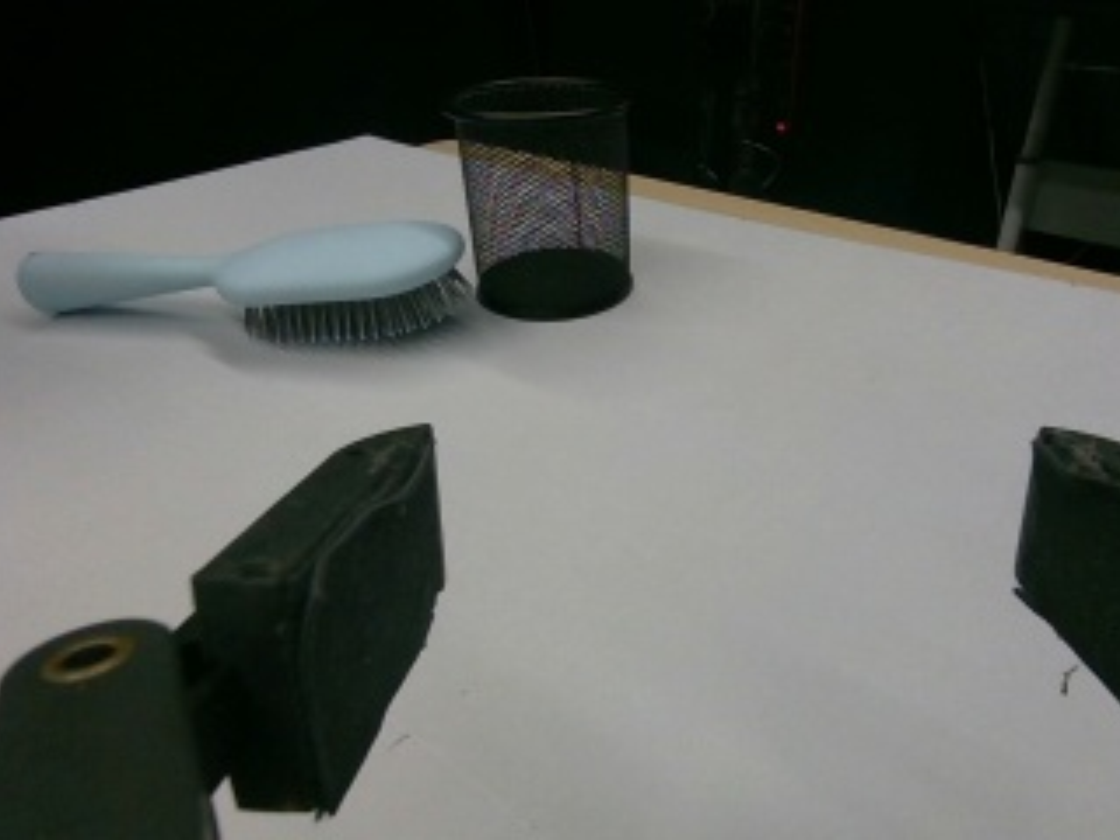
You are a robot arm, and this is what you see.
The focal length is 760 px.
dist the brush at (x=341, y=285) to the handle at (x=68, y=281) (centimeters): 15.3
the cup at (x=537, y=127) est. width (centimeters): 7.4
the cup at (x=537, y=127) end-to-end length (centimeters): 12.5
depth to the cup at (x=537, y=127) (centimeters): 32.5
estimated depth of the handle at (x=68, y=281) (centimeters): 36.8
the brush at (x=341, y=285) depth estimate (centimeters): 33.3
